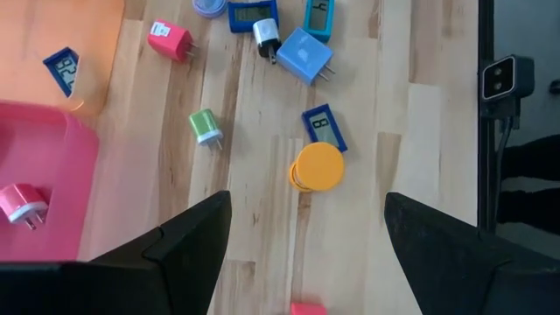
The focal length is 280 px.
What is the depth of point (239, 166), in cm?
34.8
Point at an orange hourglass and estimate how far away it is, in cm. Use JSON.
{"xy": [316, 166], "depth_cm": 25.3}
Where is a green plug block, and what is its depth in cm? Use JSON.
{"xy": [204, 125], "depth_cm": 32.3}
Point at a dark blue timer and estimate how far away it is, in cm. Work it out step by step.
Pixel: (323, 129)
Edges: (310, 138), (337, 126)
Size in pixels = √((337 − 310)² + (138 − 126)²) = 30 px
Real size ≈ 3.6 cm
Depth = focal length × real size ÷ size in pixels = 280 × 3.6 ÷ 30 = 33.6 cm
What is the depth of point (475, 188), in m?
0.357
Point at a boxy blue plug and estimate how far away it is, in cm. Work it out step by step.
Pixel: (303, 55)
Edges: (284, 41), (323, 69)
Size in pixels = √((323 − 284)² + (69 − 41)²) = 48 px
Real size ≈ 5.8 cm
Depth = focal length × real size ÷ size in pixels = 280 × 5.8 ÷ 48 = 33.8 cm
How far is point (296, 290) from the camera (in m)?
0.334
